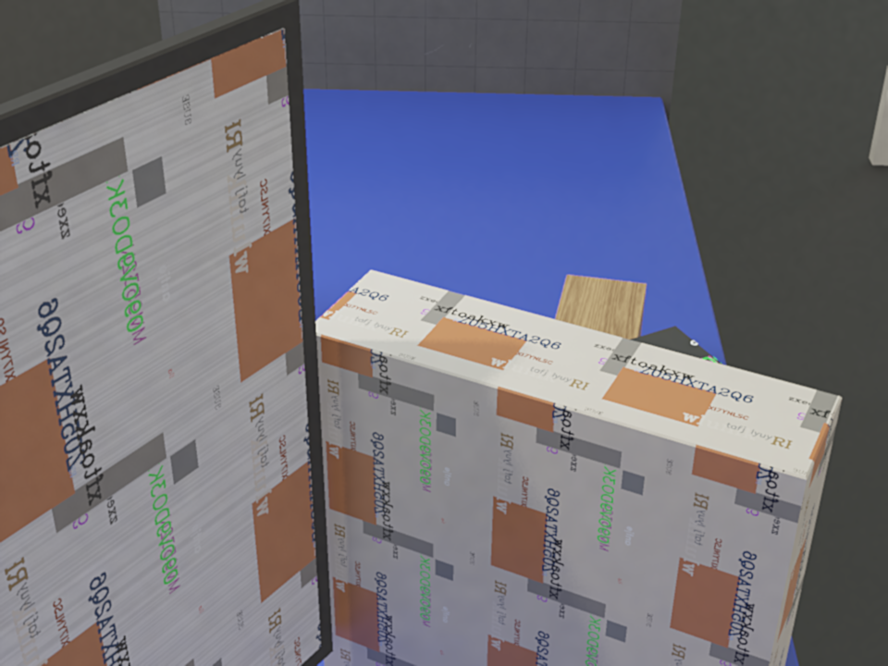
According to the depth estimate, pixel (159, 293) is 46.2 centimeters from the camera.
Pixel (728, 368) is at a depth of 54.0 centimeters.
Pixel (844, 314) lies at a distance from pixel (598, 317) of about 200.5 centimeters.
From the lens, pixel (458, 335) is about 55.9 centimeters away.
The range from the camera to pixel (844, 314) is 281.4 centimeters.
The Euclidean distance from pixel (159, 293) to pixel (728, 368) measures 22.9 centimeters.
